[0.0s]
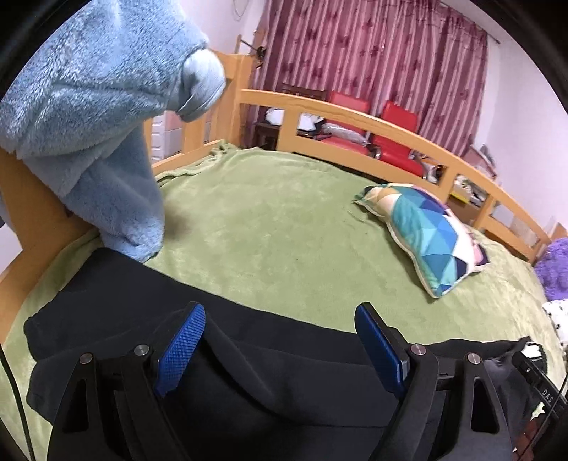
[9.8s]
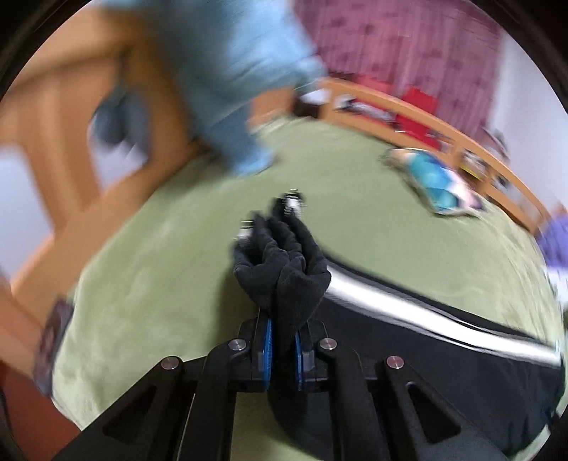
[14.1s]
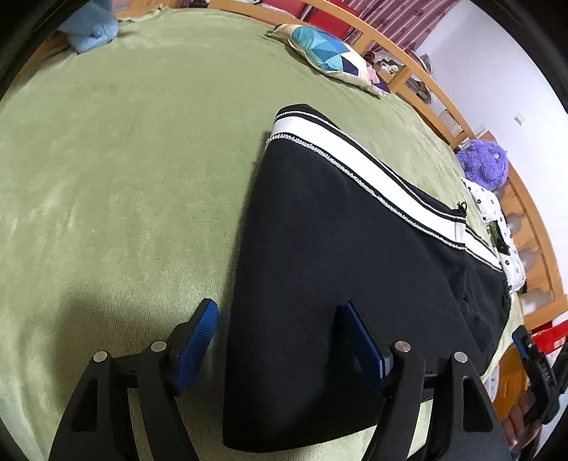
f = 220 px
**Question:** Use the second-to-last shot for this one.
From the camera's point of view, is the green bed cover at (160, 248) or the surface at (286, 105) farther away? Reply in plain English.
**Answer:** The surface at (286, 105) is the farther one.

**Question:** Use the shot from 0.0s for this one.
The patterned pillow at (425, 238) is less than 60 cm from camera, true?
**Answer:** Yes

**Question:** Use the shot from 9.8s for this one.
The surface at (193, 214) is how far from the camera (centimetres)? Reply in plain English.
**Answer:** Somewhere near 34.8 cm.

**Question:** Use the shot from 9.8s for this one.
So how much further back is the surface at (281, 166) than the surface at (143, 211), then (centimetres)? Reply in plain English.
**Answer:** About 20.6 cm further away.

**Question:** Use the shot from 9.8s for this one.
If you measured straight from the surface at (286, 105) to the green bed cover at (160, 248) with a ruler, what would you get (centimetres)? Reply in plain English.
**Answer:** It comes to 93.9 cm.

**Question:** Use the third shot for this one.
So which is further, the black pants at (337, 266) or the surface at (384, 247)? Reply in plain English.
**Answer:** It would be the surface at (384, 247).

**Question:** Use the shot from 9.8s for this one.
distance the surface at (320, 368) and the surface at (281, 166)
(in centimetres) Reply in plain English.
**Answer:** approx 52.6 cm

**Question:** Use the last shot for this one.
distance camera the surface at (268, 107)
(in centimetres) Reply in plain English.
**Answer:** Close to 21.8 cm.

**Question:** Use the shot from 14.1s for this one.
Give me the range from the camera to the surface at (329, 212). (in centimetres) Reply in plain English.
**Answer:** Close to 14.2 cm.

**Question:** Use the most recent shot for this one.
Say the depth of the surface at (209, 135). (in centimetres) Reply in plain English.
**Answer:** Roughly 15.8 cm.

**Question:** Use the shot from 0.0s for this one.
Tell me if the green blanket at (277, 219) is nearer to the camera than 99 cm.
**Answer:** Yes

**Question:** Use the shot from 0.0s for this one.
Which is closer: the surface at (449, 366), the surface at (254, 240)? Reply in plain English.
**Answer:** The surface at (449, 366), by the look of it.

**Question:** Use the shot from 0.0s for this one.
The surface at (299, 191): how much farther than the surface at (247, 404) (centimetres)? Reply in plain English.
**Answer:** That's about 40.9 cm.

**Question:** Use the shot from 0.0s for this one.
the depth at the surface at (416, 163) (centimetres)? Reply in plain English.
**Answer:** 137.7 cm or so.

